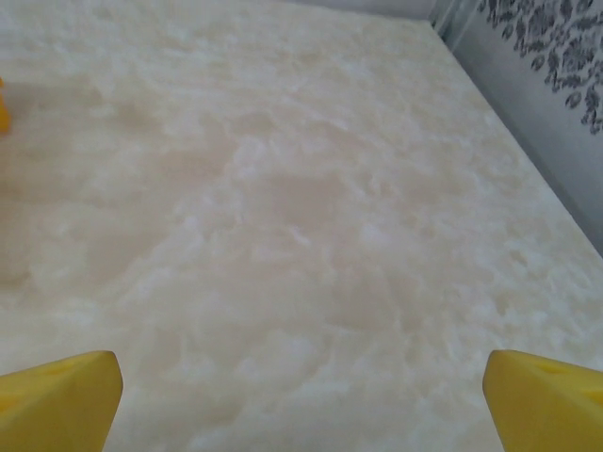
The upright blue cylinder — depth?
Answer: Not in the image.
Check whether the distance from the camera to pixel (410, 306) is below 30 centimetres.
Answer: Yes.
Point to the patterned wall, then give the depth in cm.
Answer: (556, 47), 34.6 centimetres
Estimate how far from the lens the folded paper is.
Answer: Not in frame.
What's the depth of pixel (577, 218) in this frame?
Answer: Approx. 31.8 centimetres.
